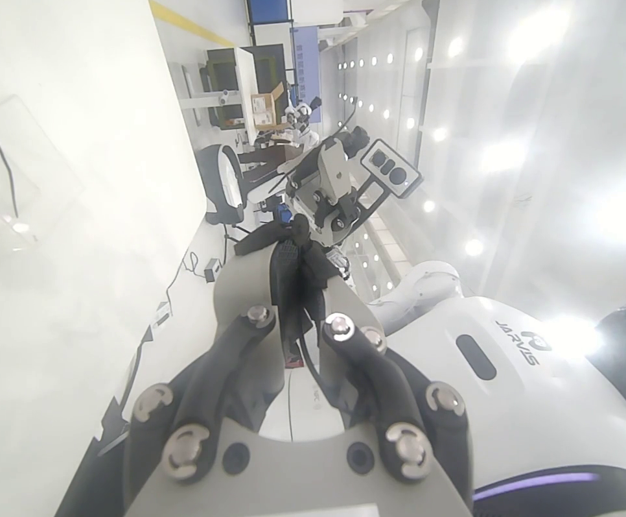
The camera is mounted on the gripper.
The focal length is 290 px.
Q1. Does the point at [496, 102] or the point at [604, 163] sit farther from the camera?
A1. The point at [496, 102].

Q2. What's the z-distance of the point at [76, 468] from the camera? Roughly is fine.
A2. 1 foot.

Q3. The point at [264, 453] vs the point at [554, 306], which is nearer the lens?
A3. The point at [264, 453].

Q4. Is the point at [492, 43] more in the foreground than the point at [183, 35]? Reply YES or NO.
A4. NO.

